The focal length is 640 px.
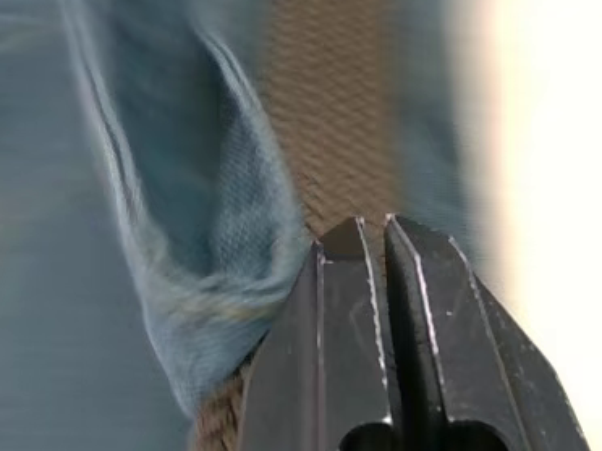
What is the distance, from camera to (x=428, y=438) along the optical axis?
0.062 metres

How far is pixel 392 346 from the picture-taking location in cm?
6.7

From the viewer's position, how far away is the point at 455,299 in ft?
0.229

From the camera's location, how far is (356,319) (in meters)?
0.068

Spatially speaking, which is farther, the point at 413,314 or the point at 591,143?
the point at 591,143

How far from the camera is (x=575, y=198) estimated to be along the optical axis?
134mm

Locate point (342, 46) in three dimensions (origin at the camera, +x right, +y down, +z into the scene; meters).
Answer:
(0.009, -0.040, 0.139)

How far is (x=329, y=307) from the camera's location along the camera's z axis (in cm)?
7.0

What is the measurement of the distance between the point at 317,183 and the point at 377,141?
1.8cm

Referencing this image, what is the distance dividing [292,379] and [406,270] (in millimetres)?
19

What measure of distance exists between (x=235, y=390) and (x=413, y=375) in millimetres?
31

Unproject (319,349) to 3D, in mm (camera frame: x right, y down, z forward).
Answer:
(2, 13, 66)

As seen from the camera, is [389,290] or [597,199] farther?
[597,199]

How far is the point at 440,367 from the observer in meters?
0.063

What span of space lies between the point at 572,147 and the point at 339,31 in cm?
5.8

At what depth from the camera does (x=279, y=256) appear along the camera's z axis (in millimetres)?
106

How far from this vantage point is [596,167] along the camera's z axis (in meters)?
0.136

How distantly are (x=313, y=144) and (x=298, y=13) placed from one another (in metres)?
0.041

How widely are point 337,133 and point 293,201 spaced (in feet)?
0.066

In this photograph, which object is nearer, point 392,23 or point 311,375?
point 311,375

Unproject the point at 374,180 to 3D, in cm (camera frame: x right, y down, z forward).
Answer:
(1.4, -0.9, 11.9)
